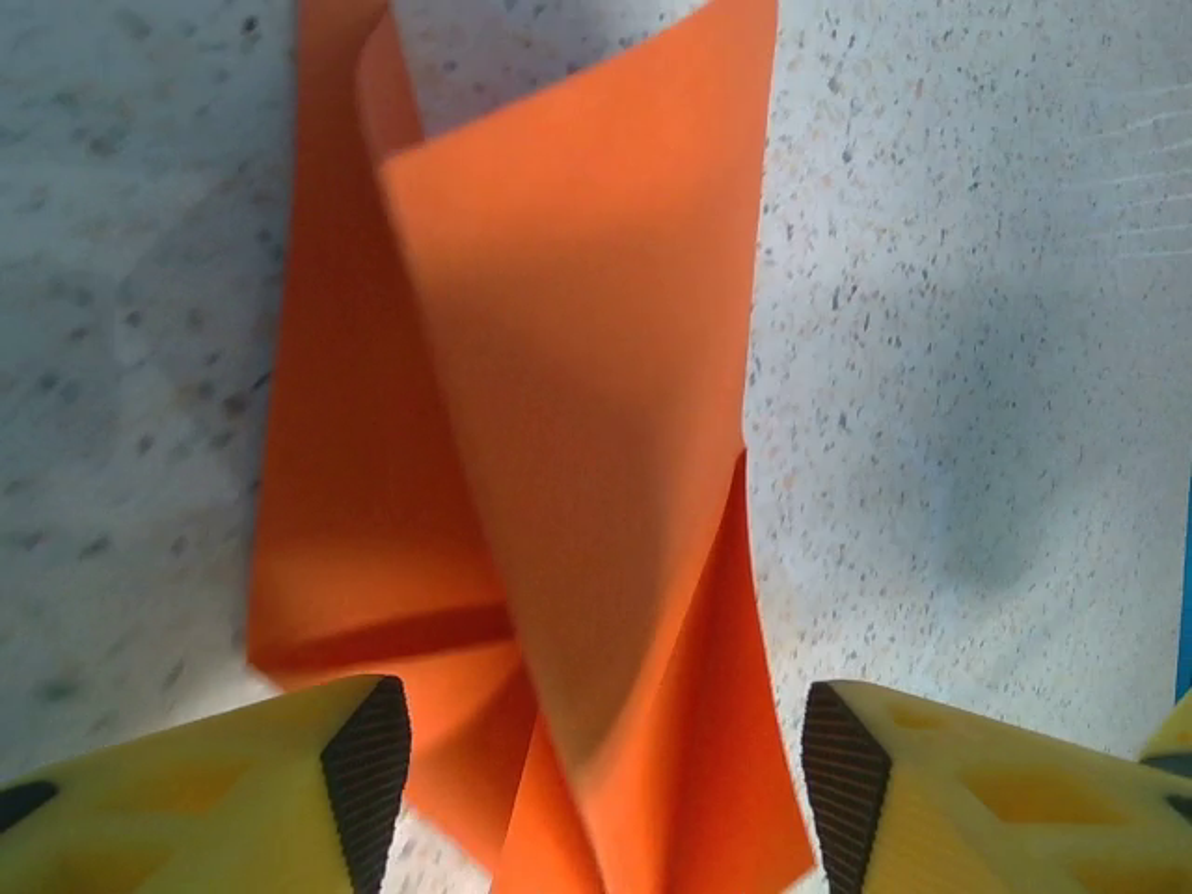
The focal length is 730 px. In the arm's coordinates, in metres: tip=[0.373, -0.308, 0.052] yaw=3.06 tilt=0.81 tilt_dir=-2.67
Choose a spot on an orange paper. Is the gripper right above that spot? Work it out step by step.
Orange paper: at (440, 401)
Where the gripper would land: (458, 638)
Offset right in the image ≈ -0.003 m
Offset up in the image ≈ 0.039 m
Image right, in the arm's axes = (cos(yaw), sin(yaw)) = (cos(3.06), sin(3.06)) = (-0.997, 0.082)
Image up, in the arm's axes = (-sin(yaw), cos(yaw)) = (-0.082, -0.997)
Move = offset right * image right + offset up * image up = -0.003 * (-0.997, 0.082) + 0.039 * (-0.082, -0.997) = (0.000, -0.039) m
New position = tip + move = (0.373, -0.308) + (0.000, -0.039) = (0.373, -0.347) m
Length of the move = sqrt(0.000^2 + (-0.039)^2) = 0.039 m
Lined up (within 0.02 m)? 0.039 >= 0.02, so no
